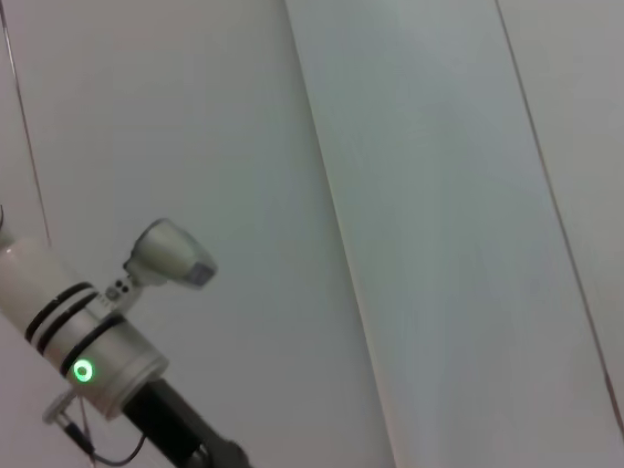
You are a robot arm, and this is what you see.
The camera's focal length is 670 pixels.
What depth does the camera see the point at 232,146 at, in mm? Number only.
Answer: 953
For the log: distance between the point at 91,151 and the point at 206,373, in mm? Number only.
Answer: 324
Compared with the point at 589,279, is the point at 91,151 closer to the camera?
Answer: No
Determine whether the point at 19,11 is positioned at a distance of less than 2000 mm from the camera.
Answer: Yes
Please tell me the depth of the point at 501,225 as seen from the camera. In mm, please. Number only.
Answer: 738
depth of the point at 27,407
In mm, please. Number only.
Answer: 792
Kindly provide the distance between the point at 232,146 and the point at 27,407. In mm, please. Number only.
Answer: 421
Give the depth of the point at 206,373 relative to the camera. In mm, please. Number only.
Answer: 884
